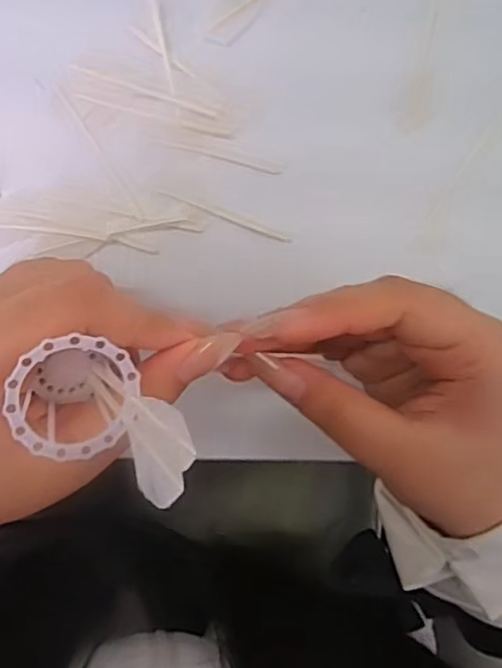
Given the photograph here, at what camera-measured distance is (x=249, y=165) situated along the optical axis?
0.914 feet

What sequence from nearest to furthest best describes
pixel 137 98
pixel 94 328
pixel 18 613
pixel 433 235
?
pixel 94 328 → pixel 137 98 → pixel 433 235 → pixel 18 613

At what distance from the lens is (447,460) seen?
22.3 cm

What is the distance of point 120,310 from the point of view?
0.614 ft

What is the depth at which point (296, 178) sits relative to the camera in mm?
283

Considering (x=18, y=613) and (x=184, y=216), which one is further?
(x=18, y=613)

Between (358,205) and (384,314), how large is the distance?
0.094 meters

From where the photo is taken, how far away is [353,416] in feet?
0.713

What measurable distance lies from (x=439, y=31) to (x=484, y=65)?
0.087ft

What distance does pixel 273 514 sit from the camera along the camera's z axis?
43.2cm

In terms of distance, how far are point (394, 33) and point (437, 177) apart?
0.069m

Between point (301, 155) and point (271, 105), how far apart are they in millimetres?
27

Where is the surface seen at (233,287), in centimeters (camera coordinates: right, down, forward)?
(-0.9, -2.2, 27.6)

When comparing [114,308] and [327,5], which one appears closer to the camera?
[114,308]

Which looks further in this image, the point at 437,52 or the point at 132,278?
the point at 437,52

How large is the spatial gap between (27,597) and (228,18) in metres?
0.317

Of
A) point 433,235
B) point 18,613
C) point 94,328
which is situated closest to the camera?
point 94,328

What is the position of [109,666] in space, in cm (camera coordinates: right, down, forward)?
(-5.8, 13.3, 24.2)

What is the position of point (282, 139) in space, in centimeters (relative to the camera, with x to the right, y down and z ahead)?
(1.3, -8.9, 28.3)

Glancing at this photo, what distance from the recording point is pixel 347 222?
0.936ft

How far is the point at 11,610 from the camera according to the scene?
320 millimetres

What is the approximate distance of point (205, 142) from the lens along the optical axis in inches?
10.73

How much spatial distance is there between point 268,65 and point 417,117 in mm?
73
